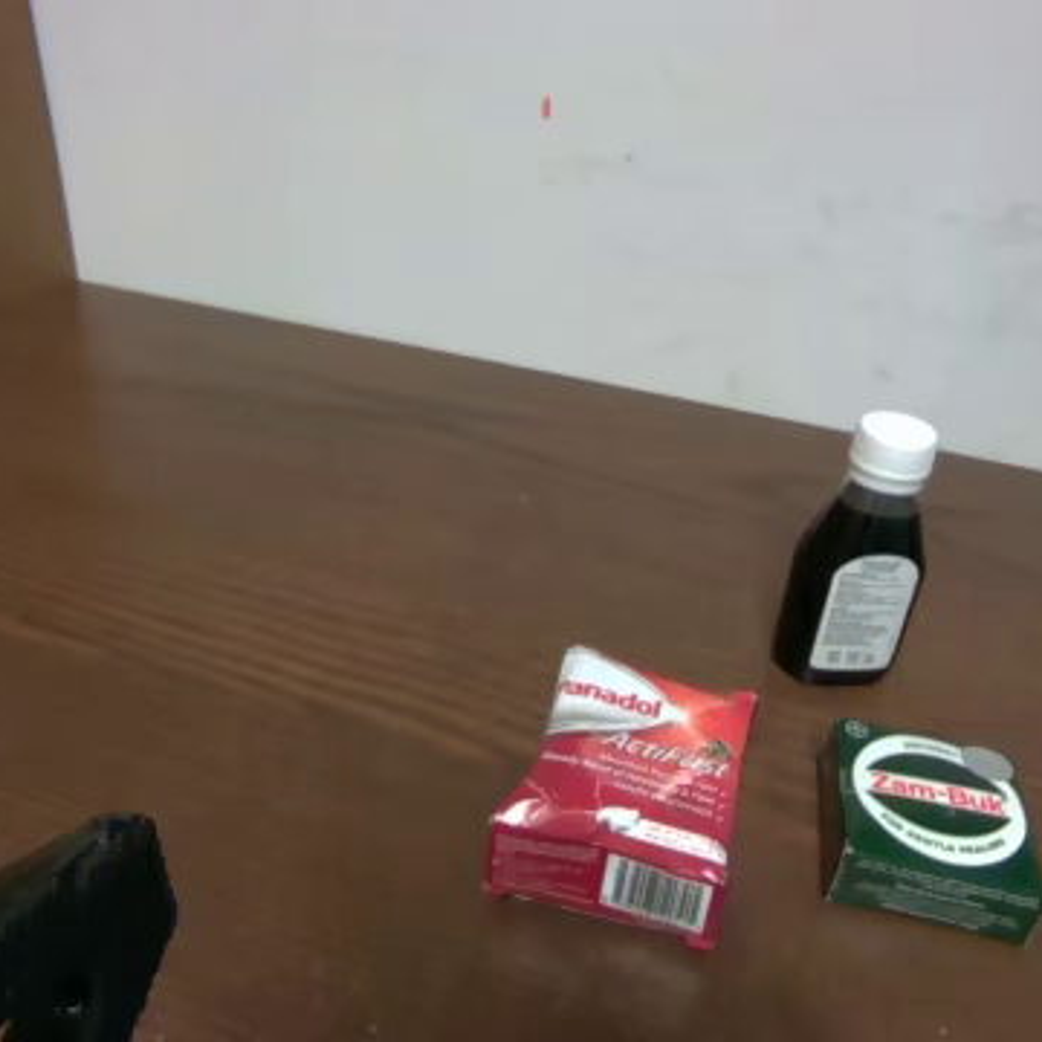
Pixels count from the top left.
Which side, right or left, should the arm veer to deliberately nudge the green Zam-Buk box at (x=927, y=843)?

Right

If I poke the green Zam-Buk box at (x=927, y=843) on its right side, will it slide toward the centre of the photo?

Yes

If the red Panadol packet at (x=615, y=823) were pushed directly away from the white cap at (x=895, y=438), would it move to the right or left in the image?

Left

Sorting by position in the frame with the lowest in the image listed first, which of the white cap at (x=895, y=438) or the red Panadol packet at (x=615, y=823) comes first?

The red Panadol packet

